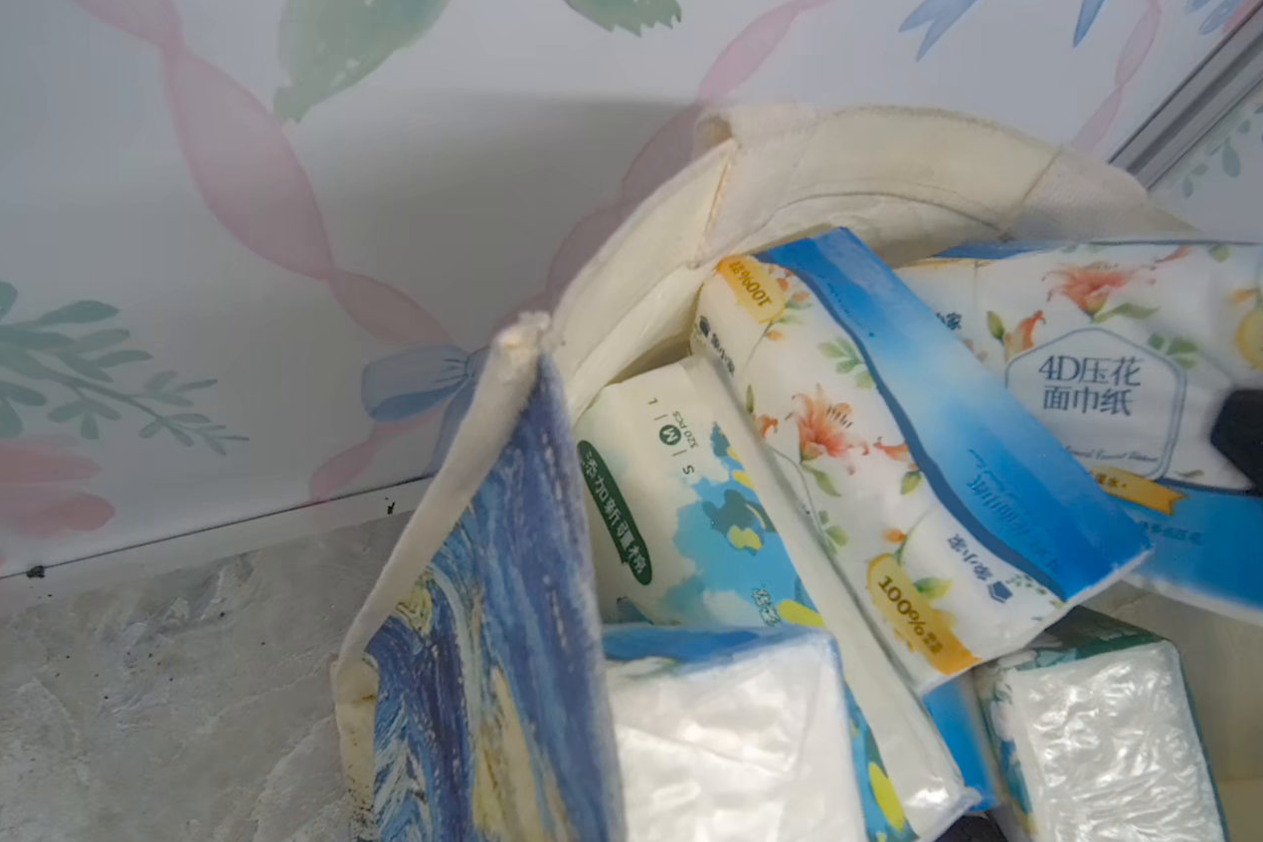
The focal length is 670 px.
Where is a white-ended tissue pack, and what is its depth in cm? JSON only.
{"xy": [1112, 818], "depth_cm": 21.2}
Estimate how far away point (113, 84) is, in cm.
20.1
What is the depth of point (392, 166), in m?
0.26
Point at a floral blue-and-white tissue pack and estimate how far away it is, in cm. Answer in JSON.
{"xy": [1125, 332], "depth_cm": 19.7}
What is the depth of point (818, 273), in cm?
21.0
